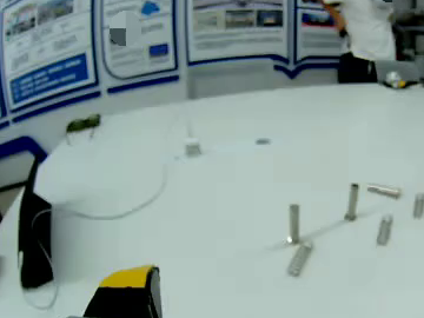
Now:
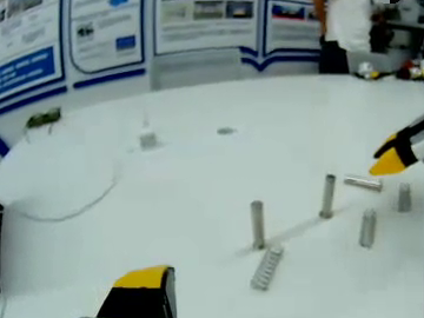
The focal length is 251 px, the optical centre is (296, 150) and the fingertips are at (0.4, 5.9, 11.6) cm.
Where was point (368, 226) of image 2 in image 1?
[386, 228]
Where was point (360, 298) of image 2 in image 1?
[381, 292]
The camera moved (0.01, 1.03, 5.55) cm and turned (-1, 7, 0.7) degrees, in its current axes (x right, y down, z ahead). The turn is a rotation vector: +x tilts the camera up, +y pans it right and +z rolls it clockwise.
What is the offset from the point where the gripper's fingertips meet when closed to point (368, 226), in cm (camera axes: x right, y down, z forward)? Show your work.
Same point in image 1: (386, 228)
Lens distortion: too large to triangulate
Depth by eye ≈ 27.6 cm
Right of the camera ≈ 8.3 cm
Down from the camera ≈ 8.9 cm
Offset = (right, down, depth) - fingertips = (8.3, 8.9, 27.6) - (0.4, 5.9, 11.6) = (7.9, 3.0, 16.0) cm
If I closed now, would that point be between the fingertips? no
